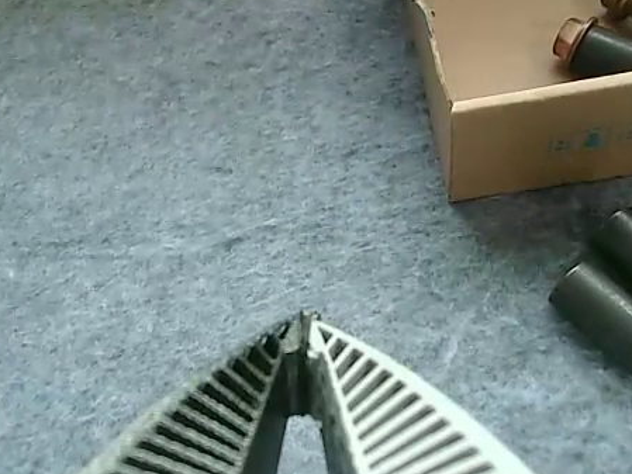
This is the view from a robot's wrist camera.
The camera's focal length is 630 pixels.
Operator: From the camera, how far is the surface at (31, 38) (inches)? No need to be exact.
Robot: 13
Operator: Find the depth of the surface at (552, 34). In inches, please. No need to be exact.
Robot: 10
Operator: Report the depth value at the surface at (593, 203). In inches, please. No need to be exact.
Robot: 9
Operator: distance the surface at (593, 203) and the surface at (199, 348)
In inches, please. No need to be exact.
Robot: 6
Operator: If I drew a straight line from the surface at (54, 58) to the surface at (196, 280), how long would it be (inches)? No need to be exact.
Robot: 6
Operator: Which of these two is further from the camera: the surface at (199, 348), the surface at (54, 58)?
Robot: surface at (54, 58)
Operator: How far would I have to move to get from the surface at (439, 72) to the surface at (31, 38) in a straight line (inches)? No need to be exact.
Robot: 9
